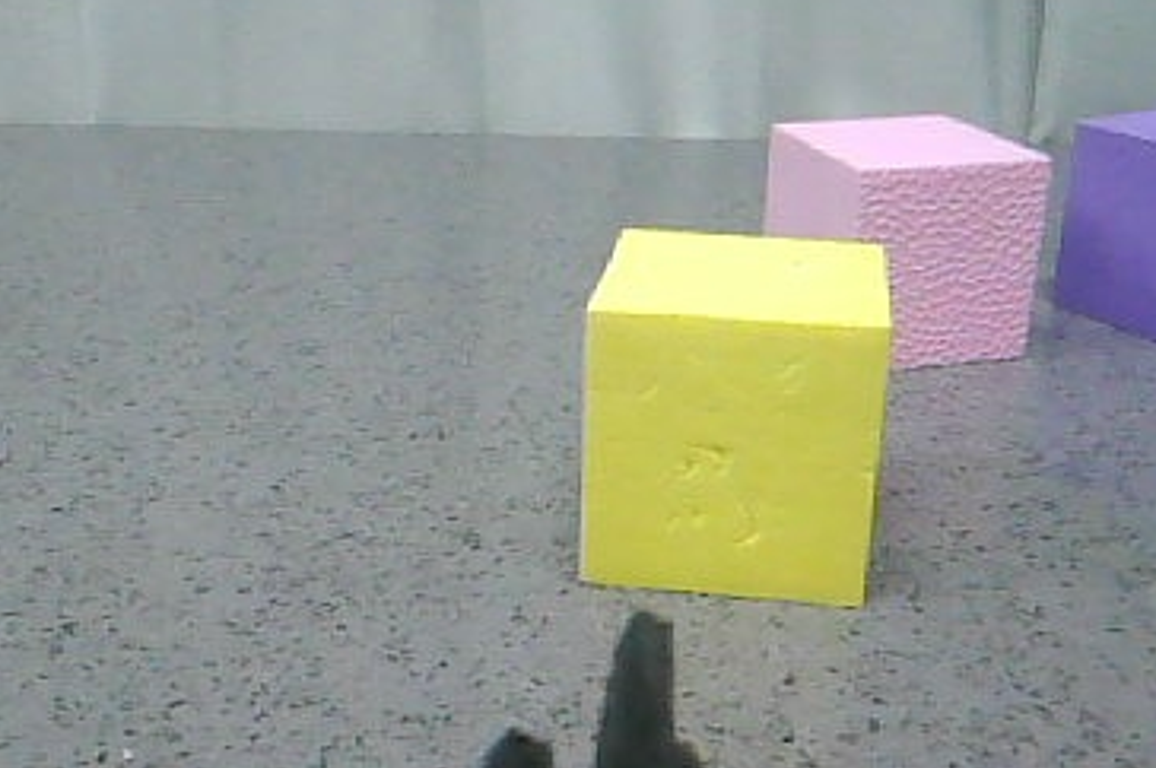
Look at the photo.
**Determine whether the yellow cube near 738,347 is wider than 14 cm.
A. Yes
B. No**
B.

